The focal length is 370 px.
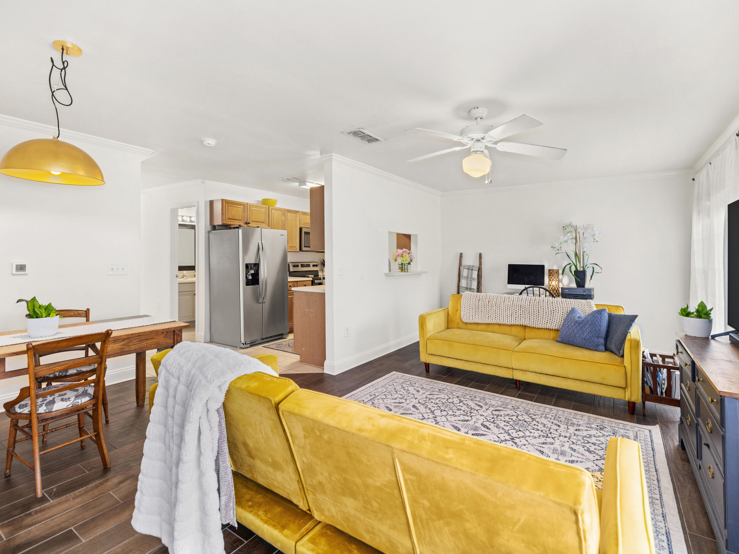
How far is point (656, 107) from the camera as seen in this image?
9.06 feet

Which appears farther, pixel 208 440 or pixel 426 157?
pixel 426 157

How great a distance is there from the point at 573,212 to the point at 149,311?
21.5 feet

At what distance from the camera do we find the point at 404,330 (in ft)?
18.0

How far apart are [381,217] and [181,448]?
392 cm

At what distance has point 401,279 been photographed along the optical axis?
5437mm

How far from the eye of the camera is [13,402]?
2131 millimetres

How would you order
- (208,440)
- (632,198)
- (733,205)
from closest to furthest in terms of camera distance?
1. (208,440)
2. (733,205)
3. (632,198)

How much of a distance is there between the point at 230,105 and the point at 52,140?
113 centimetres

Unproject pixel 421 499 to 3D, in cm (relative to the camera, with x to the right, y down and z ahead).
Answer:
(14, 59, 97)

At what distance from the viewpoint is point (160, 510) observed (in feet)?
5.20

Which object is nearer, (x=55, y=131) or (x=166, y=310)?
(x=55, y=131)

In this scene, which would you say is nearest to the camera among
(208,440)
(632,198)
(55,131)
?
(208,440)

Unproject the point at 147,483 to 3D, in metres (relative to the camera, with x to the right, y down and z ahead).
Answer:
(-0.96, 0.89, 1.61)

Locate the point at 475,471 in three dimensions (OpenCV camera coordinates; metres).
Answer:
(0.25, 0.45, 0.84)

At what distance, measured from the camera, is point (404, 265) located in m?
5.35

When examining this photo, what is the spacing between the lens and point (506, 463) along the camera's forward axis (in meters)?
0.82

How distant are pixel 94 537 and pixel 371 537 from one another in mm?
1476

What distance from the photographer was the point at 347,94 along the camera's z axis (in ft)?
8.58

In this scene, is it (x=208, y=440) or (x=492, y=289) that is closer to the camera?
(x=208, y=440)

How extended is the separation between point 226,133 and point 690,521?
4.22 meters

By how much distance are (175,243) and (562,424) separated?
222 inches

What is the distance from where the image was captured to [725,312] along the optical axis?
3251 millimetres
